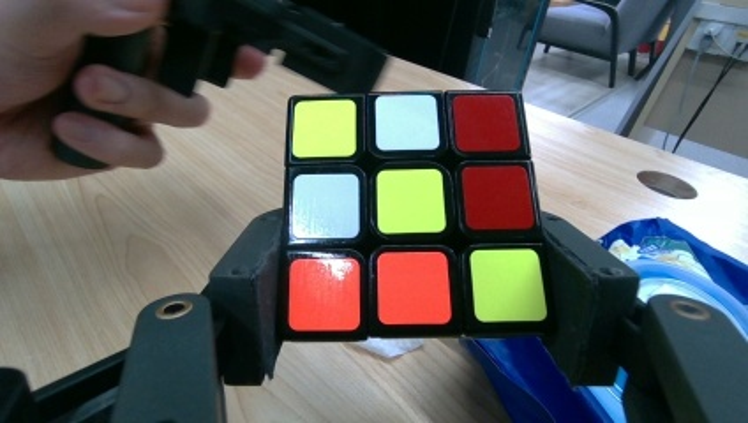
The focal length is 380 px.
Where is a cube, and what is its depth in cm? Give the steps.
Location: (413, 212)
Opposite edges: (284, 218), (539, 211)
Apparent size = √((539 - 284)² + (218 - 211)²) = 255 px
Actual size ≈ 5.7 cm
Depth = focal length × actual size / apparent size = 380 × 5.7 / 255 = 8.5 cm
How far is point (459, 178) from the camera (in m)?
0.086
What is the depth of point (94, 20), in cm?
13.1
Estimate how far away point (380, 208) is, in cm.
8.5
